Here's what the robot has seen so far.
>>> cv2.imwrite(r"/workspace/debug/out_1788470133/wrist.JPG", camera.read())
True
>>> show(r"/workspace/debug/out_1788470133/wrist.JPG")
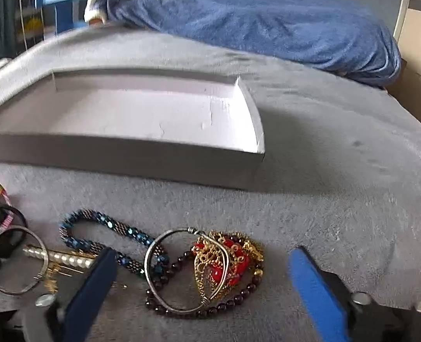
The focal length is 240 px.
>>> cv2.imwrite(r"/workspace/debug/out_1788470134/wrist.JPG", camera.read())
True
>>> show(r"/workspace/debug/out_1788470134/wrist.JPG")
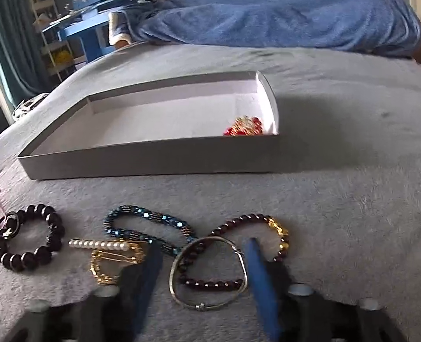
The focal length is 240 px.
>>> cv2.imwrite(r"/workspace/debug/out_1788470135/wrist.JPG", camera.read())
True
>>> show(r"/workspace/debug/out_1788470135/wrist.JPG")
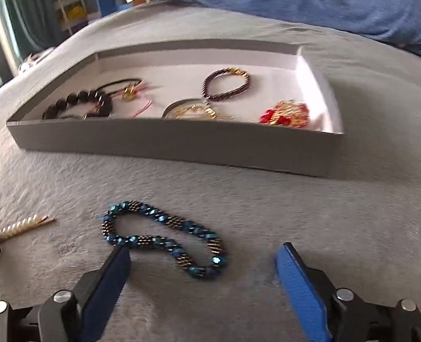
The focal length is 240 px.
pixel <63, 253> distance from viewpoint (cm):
11.7
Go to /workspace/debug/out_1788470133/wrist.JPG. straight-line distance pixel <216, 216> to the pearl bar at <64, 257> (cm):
10.5
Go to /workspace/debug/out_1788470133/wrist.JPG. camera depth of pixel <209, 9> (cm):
83.4
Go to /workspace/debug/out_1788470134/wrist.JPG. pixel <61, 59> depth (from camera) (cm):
175.7
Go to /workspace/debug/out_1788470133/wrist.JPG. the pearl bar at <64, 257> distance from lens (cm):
11.3
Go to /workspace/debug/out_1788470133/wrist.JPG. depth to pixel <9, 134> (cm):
15.0
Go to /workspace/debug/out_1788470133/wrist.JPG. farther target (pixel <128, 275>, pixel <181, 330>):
pixel <128, 275>
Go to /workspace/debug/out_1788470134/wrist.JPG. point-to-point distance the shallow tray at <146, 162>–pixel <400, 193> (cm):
22.7
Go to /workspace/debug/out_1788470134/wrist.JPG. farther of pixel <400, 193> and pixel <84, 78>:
pixel <84, 78>
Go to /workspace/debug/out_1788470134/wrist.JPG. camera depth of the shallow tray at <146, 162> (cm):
20.5
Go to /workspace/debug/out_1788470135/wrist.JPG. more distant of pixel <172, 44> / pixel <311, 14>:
pixel <311, 14>
